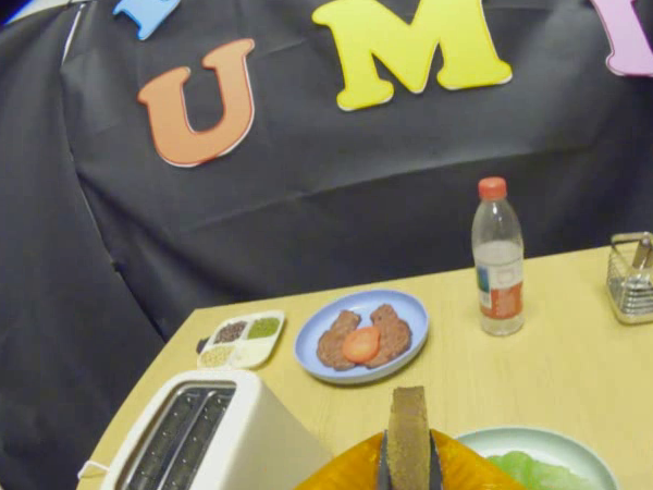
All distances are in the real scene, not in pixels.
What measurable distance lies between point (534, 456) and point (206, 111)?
91.2 cm

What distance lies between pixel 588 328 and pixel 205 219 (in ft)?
2.71

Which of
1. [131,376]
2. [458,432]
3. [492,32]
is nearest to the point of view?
[458,432]

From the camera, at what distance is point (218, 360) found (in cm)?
54.9

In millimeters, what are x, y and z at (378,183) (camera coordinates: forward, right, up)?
(716, 102, 147)

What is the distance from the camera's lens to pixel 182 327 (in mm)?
742

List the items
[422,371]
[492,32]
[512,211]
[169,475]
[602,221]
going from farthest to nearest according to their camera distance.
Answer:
1. [602,221]
2. [492,32]
3. [422,371]
4. [512,211]
5. [169,475]

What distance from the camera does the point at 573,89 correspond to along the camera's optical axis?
1.693 feet

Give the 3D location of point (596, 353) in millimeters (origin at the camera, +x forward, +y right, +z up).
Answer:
(312, 322, -147)

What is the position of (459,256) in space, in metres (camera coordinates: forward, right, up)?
(0.732, 0.291, -0.026)

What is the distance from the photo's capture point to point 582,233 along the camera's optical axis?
633 millimetres

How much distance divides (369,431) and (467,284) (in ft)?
1.13

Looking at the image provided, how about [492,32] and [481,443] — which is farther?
[492,32]

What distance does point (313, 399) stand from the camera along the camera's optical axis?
41.6 cm

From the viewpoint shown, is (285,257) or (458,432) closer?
(458,432)

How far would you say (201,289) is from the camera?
0.92 metres

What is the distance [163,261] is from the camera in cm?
90.4

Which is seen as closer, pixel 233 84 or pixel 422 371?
pixel 422 371

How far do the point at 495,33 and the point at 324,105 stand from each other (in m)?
0.39

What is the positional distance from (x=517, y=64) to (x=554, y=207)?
367 mm

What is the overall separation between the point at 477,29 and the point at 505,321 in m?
0.64

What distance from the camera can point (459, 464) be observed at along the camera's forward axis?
91 millimetres

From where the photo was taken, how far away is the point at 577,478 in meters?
0.17
